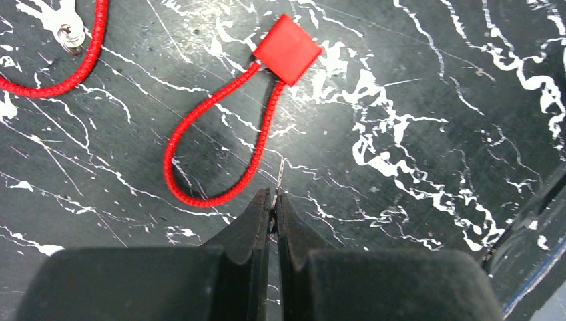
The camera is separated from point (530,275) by 35 centimeters.
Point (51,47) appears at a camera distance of 16 centimeters.
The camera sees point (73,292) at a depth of 3 centimeters.
